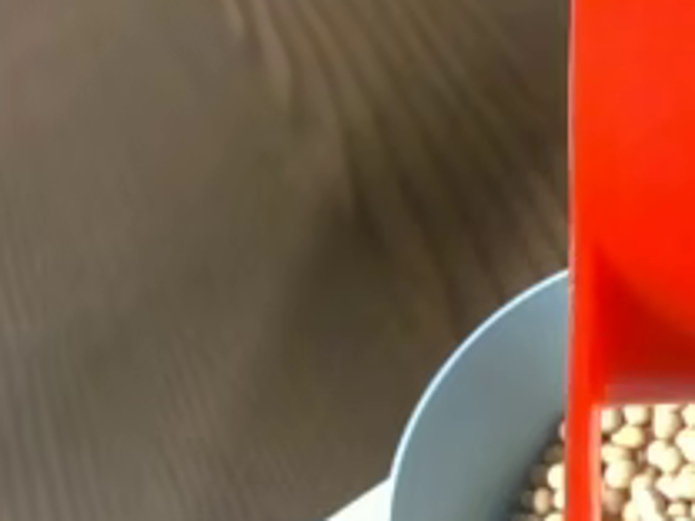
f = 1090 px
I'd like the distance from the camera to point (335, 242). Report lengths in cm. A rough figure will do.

41 cm

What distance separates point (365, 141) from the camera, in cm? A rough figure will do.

44 cm

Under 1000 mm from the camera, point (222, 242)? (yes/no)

yes

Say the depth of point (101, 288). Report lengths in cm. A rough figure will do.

45 cm

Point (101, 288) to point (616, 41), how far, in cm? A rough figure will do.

38 cm

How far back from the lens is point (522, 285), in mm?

364 mm

